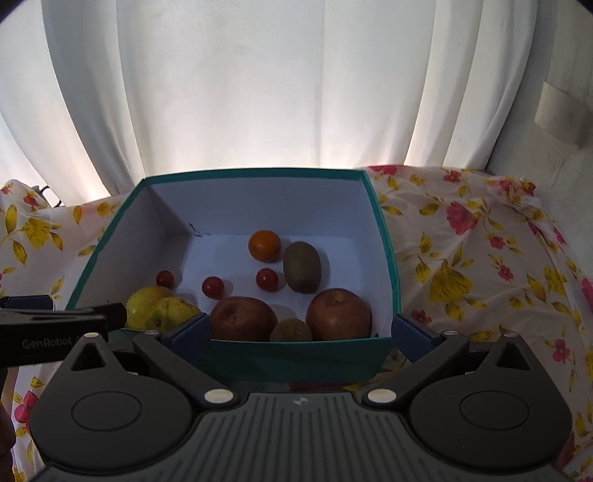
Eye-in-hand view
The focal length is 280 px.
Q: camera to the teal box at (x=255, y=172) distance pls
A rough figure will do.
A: Approx. 32 cm.
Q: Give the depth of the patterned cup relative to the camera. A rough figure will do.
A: Patterned cup not found.
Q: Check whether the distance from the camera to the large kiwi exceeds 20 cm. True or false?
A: True.
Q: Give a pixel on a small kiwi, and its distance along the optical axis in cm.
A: (x=290, y=330), 22 cm
